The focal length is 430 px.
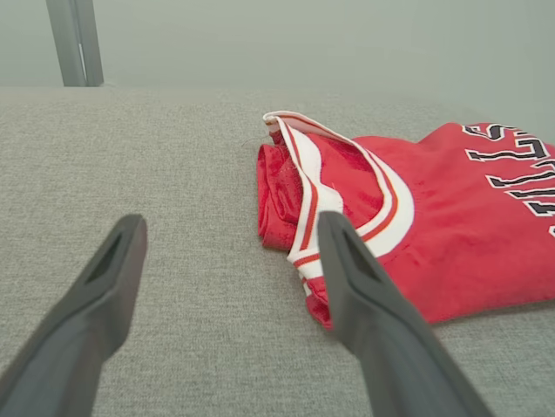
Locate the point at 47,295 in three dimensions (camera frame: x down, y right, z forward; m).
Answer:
(0.045, -0.116, 0.206)

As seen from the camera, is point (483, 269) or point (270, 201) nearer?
point (483, 269)

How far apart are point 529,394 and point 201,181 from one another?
211 millimetres

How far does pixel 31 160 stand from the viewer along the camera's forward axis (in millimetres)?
291

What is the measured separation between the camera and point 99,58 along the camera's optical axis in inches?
28.26

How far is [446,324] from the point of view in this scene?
0.229 metres

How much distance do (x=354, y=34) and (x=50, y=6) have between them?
51.5 cm

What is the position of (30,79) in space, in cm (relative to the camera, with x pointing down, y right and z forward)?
(-22.9, -43.8, 70.6)

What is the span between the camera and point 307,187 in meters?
0.239

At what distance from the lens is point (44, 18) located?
0.650 meters

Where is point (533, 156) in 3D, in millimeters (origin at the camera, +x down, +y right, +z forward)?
(-37, 181, 328)

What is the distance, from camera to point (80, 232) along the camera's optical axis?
0.789 ft

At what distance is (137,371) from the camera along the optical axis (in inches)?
7.32

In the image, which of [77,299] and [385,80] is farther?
[385,80]

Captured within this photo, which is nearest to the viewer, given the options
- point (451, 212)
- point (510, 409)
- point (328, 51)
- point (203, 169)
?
point (510, 409)

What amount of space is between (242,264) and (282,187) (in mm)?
62

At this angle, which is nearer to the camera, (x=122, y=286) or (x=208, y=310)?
(x=122, y=286)

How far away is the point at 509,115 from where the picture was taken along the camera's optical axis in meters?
0.904

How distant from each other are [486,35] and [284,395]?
2.636 feet

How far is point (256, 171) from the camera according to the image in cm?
31.4

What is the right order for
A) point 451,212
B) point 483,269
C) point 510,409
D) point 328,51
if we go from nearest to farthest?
point 510,409 < point 483,269 < point 451,212 < point 328,51

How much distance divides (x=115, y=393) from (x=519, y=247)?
0.709 feet

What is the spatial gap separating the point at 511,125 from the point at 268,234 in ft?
2.764
